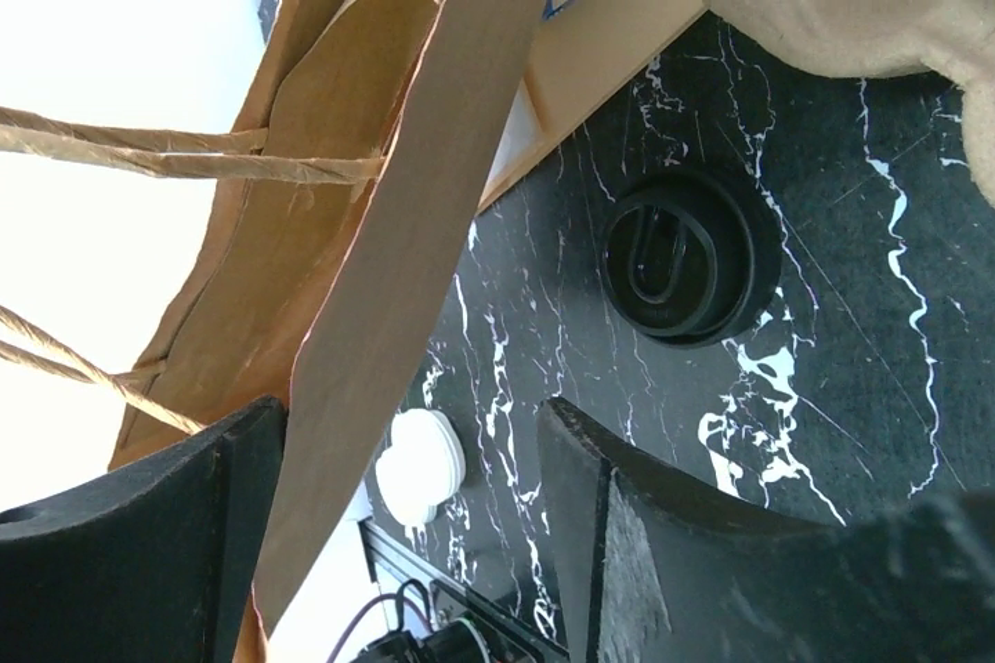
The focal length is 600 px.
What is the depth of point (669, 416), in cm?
33.8
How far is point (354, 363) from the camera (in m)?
0.172
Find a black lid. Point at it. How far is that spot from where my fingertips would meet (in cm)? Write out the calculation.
Where the fingertips would meet: pixel (406, 408), depth ≈ 14.9 cm
Black lid: pixel (694, 245), depth ≈ 26.5 cm
Ahead = object depth - fingertip depth = 26.5 - 14.9 = 11.6 cm
Right of the fingertips ≈ 12.2 cm
Down from the fingertips ≈ -5.9 cm
Distance = sqrt(ahead^2 + right^2 + down^2) = sqrt(11.6^2 + 12.2^2 + (-5.9)^2) = 17.8 cm
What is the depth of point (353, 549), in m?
0.863
